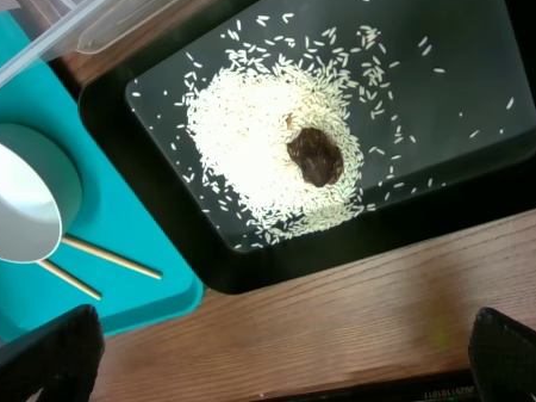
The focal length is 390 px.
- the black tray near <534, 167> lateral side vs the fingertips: right
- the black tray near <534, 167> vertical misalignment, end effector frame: down: 20 millimetres
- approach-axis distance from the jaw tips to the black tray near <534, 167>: 158 millimetres
